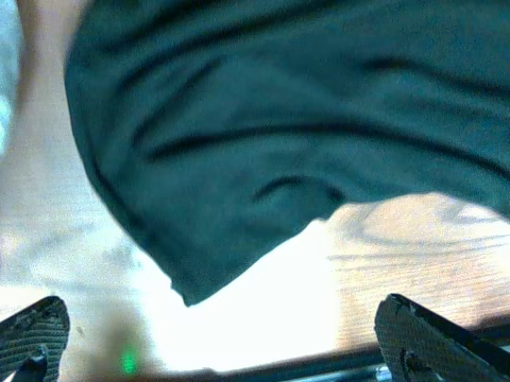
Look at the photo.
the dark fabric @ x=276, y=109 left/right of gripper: Right
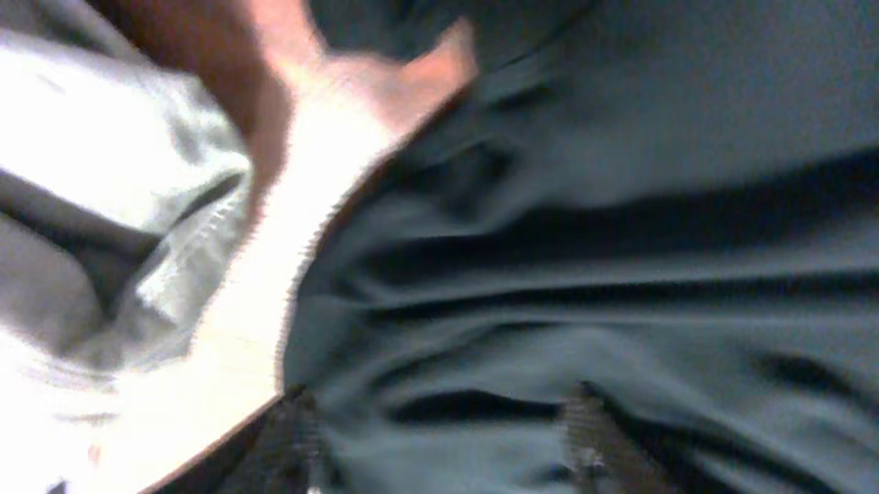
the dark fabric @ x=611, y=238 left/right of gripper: Right
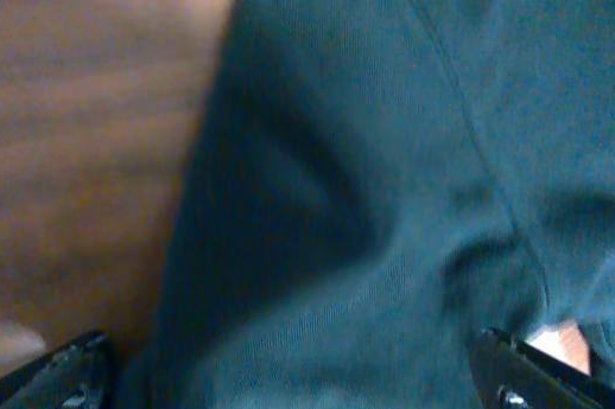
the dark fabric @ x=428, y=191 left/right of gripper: Right
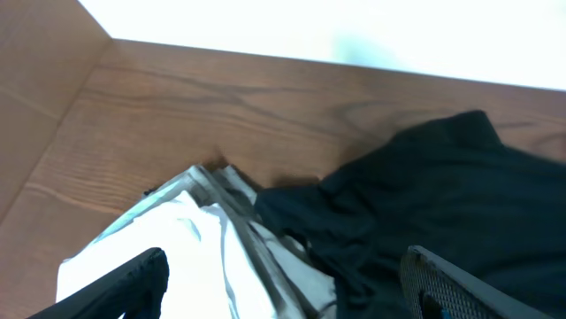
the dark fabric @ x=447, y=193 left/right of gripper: Right
